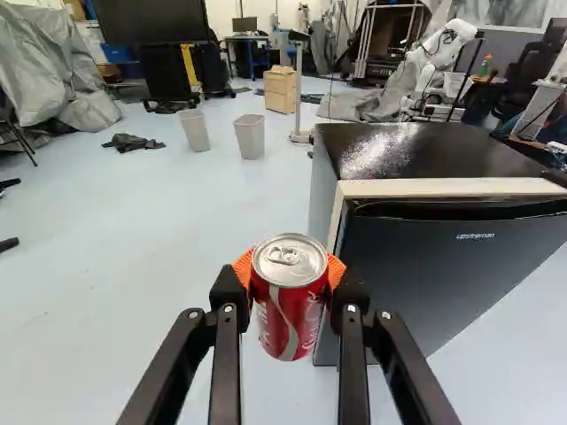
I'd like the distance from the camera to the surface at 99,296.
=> 106.6 cm
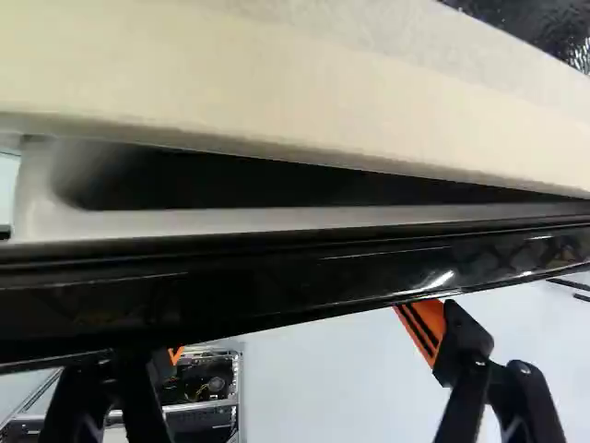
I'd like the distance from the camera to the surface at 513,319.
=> 129.9 cm
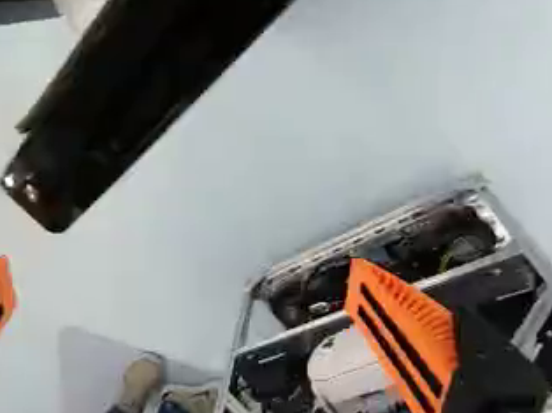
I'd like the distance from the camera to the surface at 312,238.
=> 106.7 cm
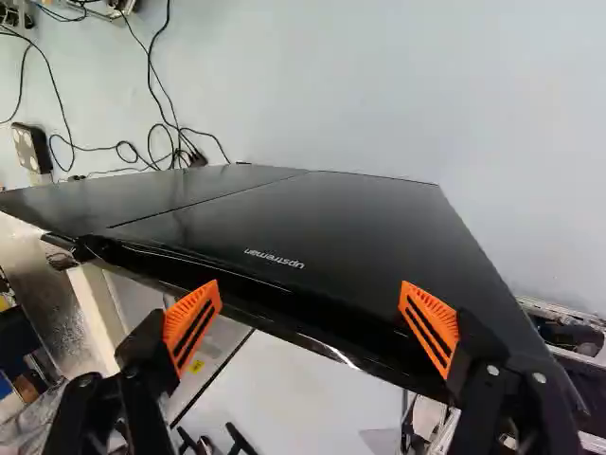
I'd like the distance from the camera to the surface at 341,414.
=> 142.9 cm
